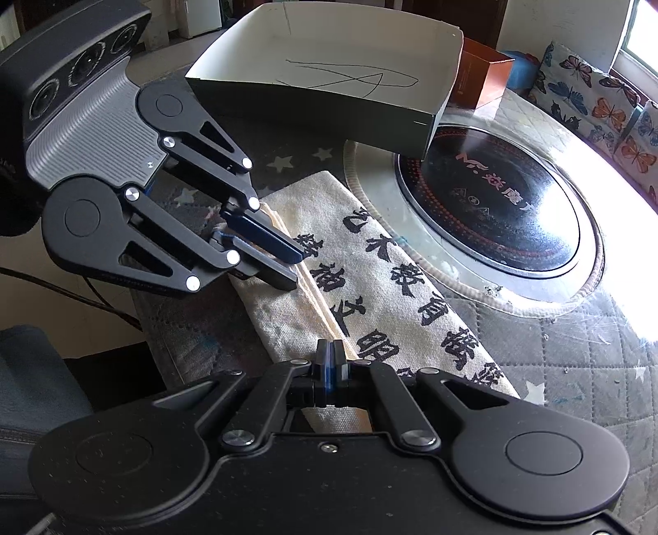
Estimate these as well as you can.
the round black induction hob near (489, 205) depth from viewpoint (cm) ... 27
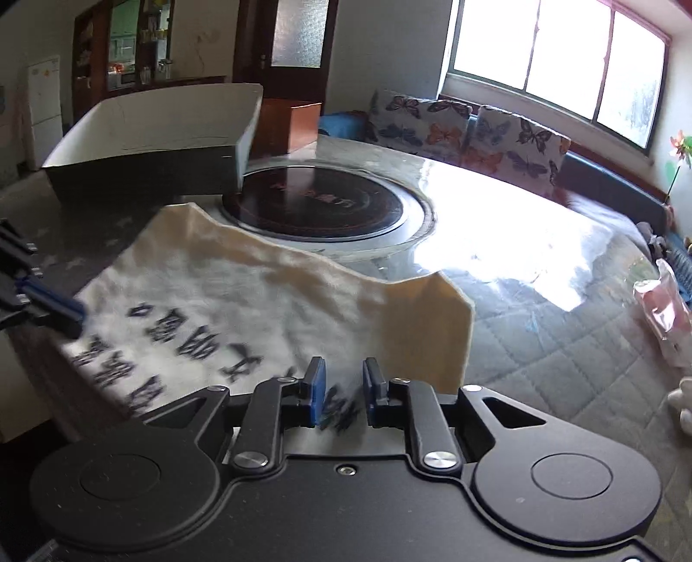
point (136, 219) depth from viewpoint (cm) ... 29
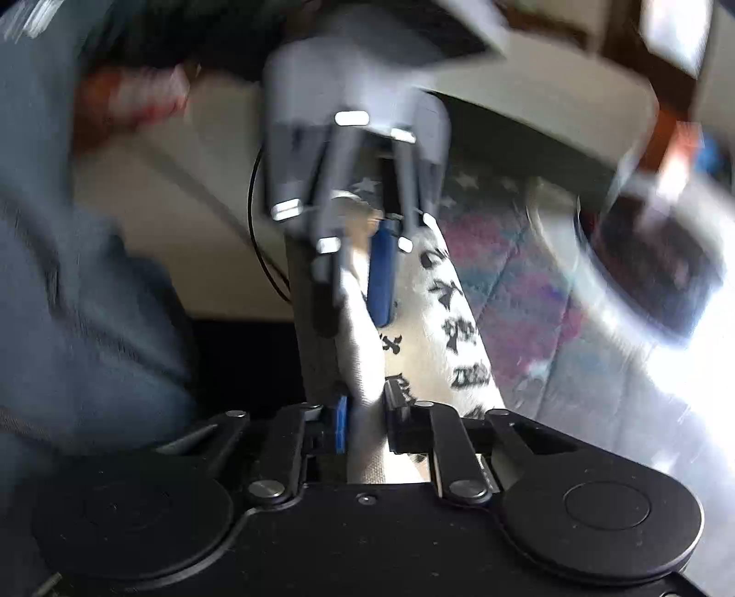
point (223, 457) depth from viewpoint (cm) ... 7
